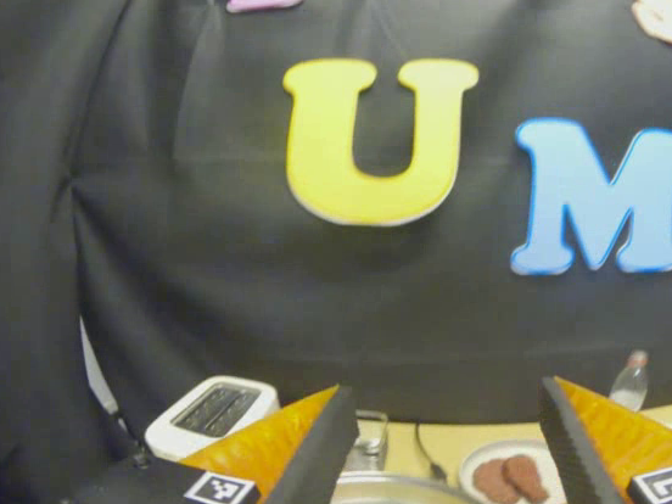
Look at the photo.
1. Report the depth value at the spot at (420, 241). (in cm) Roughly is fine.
~64 centimeters
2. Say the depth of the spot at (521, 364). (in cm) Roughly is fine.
~63 centimeters
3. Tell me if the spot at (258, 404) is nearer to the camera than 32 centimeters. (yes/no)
No
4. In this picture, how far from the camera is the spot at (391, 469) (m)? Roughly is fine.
~0.57 meters
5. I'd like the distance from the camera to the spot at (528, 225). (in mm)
~597 millimeters
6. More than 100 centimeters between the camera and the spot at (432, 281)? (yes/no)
No
